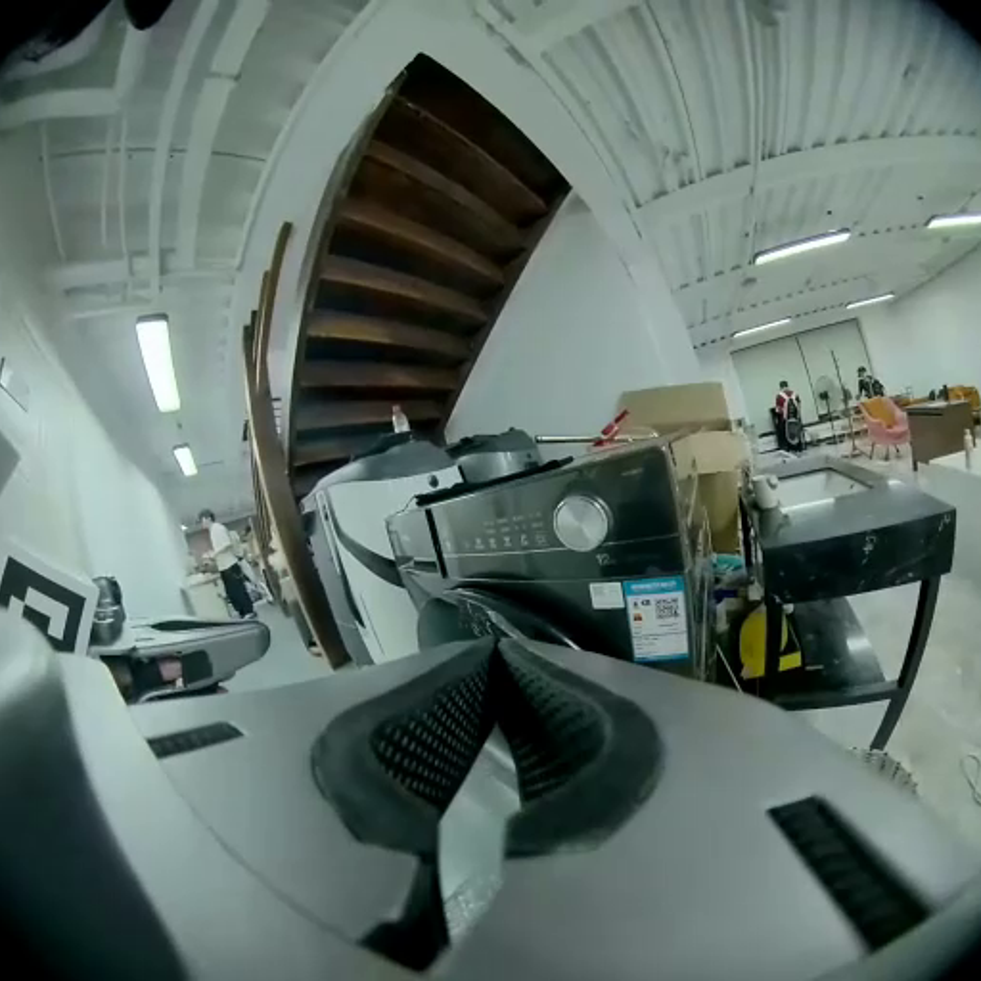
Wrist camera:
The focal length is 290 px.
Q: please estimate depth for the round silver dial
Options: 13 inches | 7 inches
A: 13 inches
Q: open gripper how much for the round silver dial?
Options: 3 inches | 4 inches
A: 3 inches
